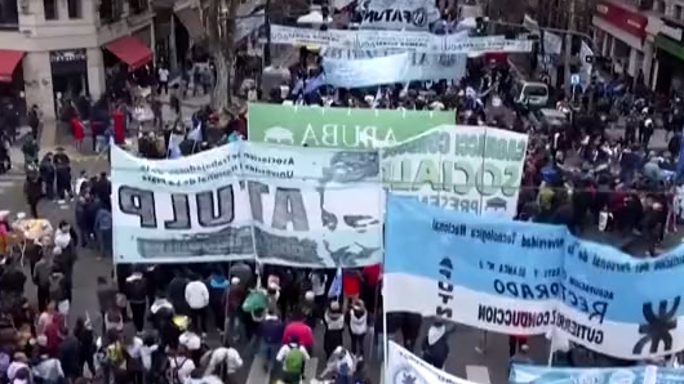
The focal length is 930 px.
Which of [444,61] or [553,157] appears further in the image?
[444,61]

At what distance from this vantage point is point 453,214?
11905 mm

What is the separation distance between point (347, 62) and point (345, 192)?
45.7 ft

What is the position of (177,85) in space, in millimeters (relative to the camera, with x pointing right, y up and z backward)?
(-6903, 4456, -39432)

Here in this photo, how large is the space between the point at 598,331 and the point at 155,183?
726 cm

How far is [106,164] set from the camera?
89.5 feet

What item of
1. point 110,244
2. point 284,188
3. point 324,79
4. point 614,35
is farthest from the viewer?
point 614,35

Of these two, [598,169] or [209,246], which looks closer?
[209,246]

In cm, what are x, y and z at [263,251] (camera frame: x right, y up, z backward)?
(-127, -98, -1516)

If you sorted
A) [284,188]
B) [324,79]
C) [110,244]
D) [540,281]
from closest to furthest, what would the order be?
[540,281] → [284,188] → [110,244] → [324,79]

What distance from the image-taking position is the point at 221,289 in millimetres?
15026

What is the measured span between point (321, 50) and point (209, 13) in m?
5.07

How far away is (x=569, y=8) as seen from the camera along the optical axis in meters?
43.1

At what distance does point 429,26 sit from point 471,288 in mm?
27875

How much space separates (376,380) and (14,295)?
19.8 feet

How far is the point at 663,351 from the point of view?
1119 cm

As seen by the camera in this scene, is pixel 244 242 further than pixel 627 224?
No

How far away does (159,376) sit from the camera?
1267cm

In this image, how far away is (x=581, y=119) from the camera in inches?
1132

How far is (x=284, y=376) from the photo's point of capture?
12.4 m

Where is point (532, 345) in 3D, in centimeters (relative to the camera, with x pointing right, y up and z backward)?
(317, -257, -1542)

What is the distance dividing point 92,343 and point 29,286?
5.52 m

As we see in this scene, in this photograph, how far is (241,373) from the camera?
48.0 ft
